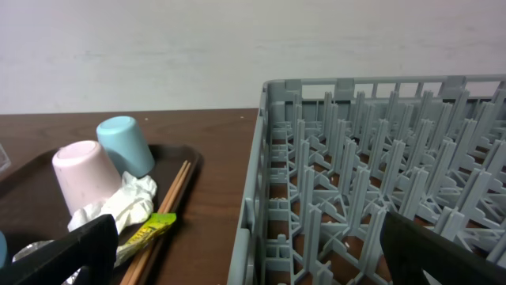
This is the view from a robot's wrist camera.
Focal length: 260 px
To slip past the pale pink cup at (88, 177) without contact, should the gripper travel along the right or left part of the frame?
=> right
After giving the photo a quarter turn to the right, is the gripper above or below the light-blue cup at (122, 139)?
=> below
